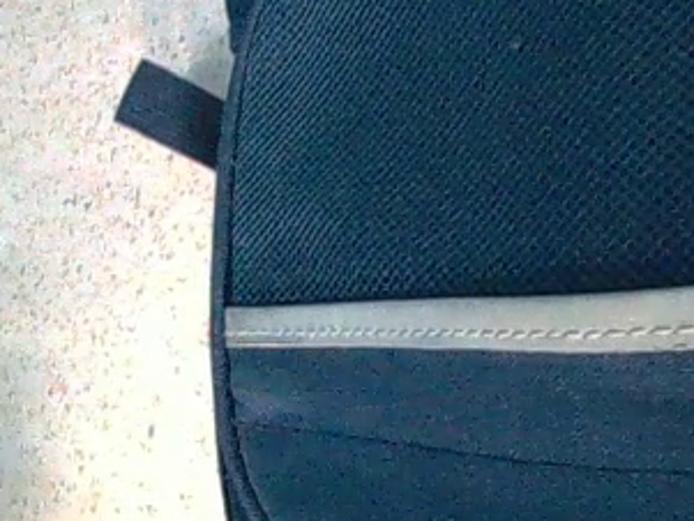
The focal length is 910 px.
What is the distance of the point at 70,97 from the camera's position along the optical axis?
0.414 metres

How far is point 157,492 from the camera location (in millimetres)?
336

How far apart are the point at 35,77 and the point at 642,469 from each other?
36.9 cm

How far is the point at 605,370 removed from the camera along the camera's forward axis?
0.140 meters

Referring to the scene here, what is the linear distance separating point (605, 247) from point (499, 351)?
0.026 meters

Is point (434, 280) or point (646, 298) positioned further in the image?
point (434, 280)

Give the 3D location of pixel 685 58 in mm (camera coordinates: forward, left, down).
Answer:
(139, -54, -32)

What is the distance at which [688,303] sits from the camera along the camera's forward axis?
0.132 metres

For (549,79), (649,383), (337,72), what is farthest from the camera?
(337,72)

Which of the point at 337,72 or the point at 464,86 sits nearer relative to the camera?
the point at 464,86

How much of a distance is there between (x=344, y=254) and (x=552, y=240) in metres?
0.050

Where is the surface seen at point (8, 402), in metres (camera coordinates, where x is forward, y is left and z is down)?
(0.401, 0.144, 0.061)

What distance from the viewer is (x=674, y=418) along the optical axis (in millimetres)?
133

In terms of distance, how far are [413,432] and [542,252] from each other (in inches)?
1.73

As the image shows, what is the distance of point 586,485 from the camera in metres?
0.144

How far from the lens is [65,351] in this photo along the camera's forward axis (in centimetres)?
38.4

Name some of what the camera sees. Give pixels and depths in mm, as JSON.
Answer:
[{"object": "bag", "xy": [667, 44], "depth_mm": 141}]

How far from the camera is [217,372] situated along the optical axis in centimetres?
21.5
